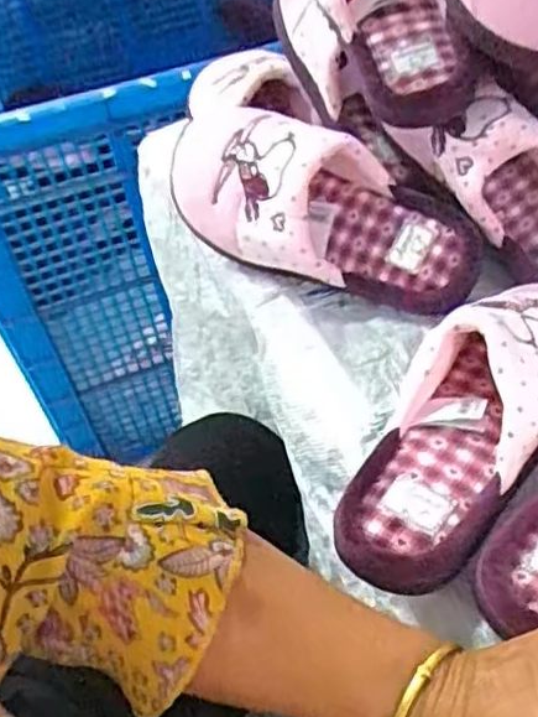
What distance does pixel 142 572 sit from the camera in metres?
0.322

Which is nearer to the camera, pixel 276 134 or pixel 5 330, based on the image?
pixel 276 134

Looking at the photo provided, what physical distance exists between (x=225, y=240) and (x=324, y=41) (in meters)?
0.172

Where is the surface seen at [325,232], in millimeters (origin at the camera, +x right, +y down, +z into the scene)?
(42, -89, 566)

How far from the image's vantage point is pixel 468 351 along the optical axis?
478 mm

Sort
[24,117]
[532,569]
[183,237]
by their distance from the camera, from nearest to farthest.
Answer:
[532,569]
[183,237]
[24,117]

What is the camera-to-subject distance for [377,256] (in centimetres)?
54.9

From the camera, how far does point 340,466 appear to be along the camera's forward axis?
1.587ft

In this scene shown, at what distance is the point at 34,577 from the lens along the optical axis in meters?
0.312

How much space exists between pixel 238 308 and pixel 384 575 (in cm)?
27.4

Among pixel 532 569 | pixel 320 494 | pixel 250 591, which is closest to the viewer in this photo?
pixel 250 591

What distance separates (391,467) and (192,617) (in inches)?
5.81

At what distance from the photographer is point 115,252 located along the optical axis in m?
0.949

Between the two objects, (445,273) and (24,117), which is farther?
(24,117)

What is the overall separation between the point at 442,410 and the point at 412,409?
17 millimetres

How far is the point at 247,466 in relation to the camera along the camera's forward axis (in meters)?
0.652

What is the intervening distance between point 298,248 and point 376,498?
0.199 m

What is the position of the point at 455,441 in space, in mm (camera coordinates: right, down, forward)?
(106, 47, 431)

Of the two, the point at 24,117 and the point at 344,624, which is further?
the point at 24,117

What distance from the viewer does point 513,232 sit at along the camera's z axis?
0.551 meters

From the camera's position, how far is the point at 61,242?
2.991ft

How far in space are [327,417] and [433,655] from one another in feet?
0.661

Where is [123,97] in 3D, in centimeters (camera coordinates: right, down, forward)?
(-14.1, -25.6, 82.3)
